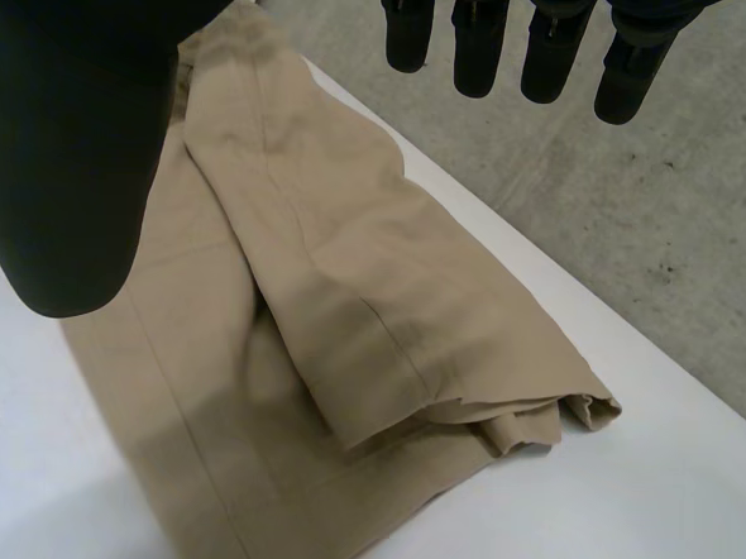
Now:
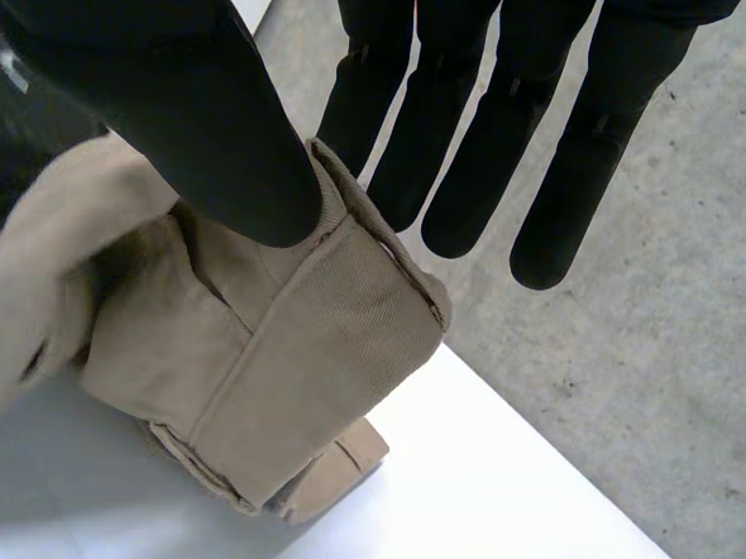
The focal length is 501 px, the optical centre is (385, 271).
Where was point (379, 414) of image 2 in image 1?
hidden
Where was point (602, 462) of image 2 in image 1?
[705, 352]
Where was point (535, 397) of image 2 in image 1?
[626, 286]
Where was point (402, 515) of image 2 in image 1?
hidden
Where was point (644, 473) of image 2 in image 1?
out of view
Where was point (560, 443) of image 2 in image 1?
[655, 334]
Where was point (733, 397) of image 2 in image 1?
out of view
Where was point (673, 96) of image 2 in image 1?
out of view
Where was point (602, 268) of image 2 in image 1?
[712, 130]
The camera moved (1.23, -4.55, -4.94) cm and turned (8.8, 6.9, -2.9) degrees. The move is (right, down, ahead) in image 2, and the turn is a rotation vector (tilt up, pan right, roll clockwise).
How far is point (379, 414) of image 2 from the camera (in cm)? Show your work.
Same point in image 1: hidden, so can't triangulate
Depth by eye: about 46.7 cm
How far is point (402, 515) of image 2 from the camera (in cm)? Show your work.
Same point in image 1: hidden, so can't triangulate
Depth by eye: about 36.8 cm
